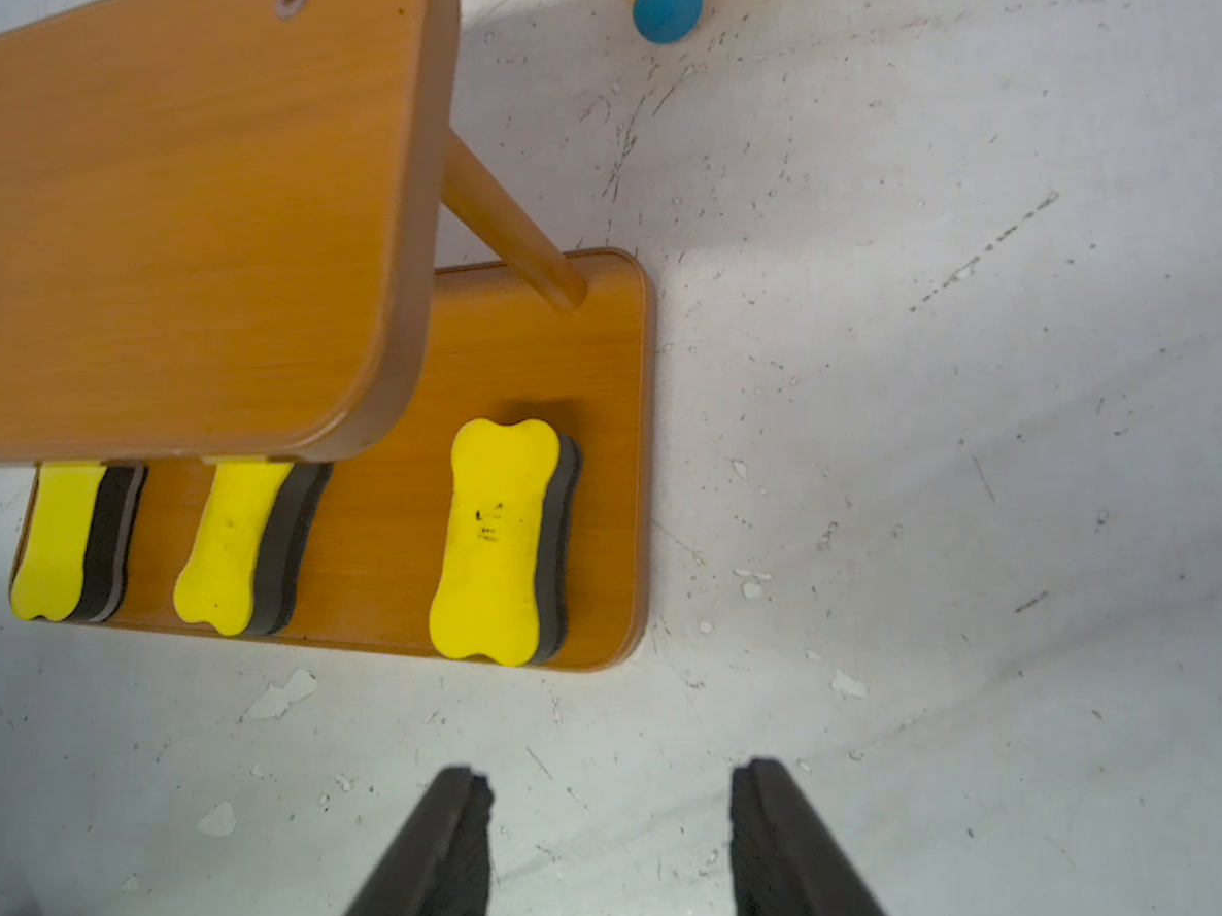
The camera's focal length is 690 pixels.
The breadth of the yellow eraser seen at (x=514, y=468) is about 3.8cm.
